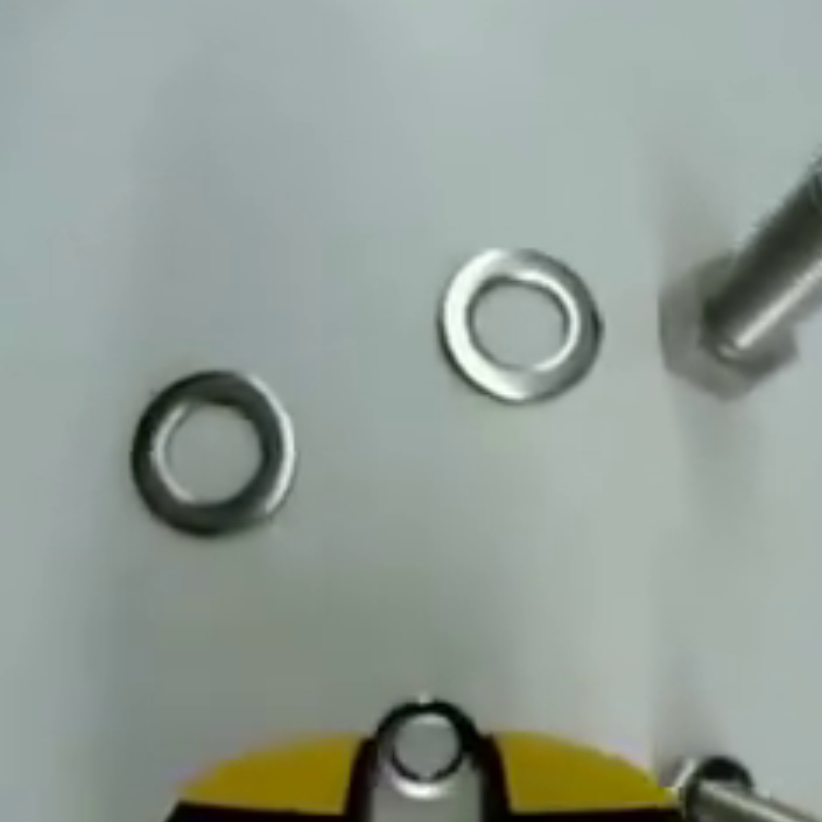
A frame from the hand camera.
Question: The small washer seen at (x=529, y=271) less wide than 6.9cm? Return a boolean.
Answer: True

